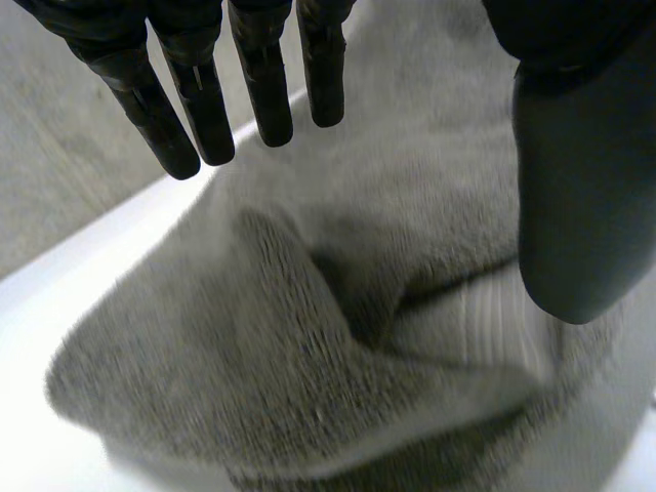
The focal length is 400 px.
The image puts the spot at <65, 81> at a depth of 0.576 meters.
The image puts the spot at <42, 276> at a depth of 0.532 meters.
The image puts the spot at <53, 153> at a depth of 0.585 meters.
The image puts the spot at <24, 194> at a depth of 0.572 meters.
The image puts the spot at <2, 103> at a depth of 0.539 meters.
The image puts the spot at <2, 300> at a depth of 0.507 meters.
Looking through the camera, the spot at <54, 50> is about 0.562 meters away.
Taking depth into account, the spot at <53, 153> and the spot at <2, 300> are 0.222 meters apart.
